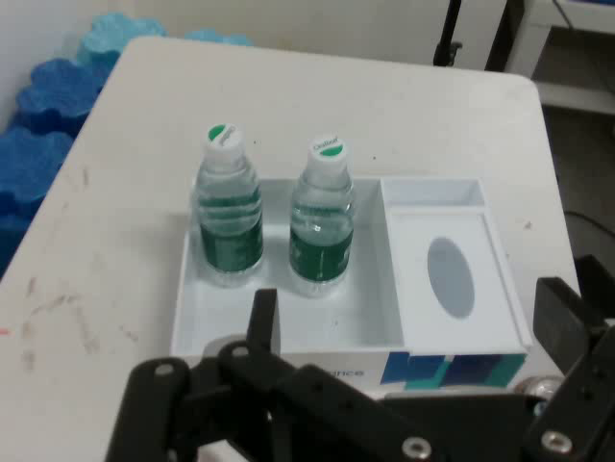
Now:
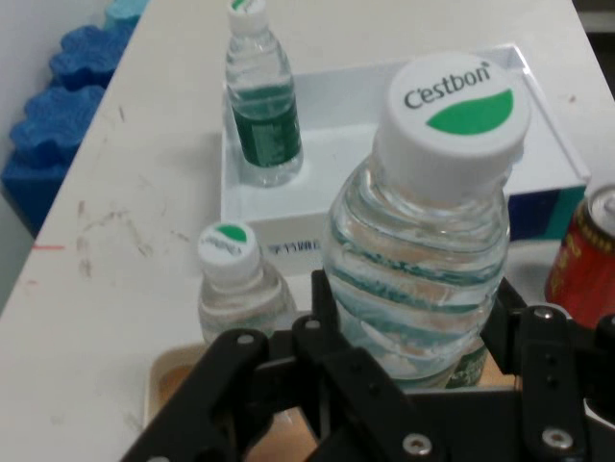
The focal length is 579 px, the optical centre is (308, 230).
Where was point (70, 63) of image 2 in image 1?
[38, 101]
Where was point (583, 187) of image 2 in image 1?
[524, 354]
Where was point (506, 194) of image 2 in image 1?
[452, 353]
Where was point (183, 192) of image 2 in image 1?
[138, 279]
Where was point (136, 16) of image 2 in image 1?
[114, 54]
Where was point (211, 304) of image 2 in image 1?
out of view
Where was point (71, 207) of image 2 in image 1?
[21, 283]
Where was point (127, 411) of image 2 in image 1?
out of view
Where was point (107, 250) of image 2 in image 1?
[52, 340]
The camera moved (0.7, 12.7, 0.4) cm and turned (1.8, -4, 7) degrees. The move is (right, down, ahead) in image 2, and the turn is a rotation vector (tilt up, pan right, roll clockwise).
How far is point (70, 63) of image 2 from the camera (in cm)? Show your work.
Same point in image 1: (38, 101)
Lens distortion: small
With the camera's turn undone = (38, 101) rotated by (-1.8, 4, -7) degrees = (75, 154)
Disparity in y = 154 - 63 = 91 px
Pixels from centre = 154 - 230 = -76 px
Depth = (focal length · move down - pixels from centre · move ahead) / disparity = (579 · 12.7 - (-76) · 0.4) / 91 = (7353.3 - (-30.4)) / 91 = 7383.7 / 91 = 81.1 cm
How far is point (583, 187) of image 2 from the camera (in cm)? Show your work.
Same point in image 1: (524, 354)
Lens distortion: small
With the camera's turn undone = (524, 354) rotated by (-1.8, 4, -7) degrees = (588, 346)
Disparity in y = 346 - 187 = 159 px
Pixels from centre = 346 - 230 = 116 px
Depth = (focal length · move down - pixels from centre · move ahead) / disparity = (579 · 12.7 - 116 · 0.4) / 159 = (7353.3 - 46.4) / 159 = 7306.9 / 159 = 46.0 cm
